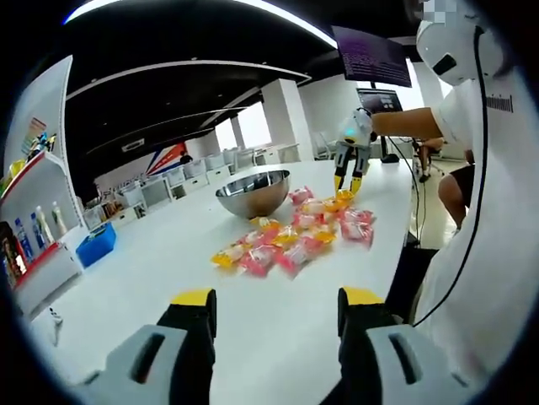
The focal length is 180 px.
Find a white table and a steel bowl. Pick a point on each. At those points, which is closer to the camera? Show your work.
White table: at (152, 278), depth ~ 28.4 cm
Steel bowl: at (253, 192), depth ~ 36.1 cm
Depths: 28.4 < 36.1
Closer to the camera: white table
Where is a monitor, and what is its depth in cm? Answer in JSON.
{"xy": [379, 99], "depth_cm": 81.7}
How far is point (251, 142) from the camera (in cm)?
532.4
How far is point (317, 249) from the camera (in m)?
0.257
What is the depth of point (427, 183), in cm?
205.7
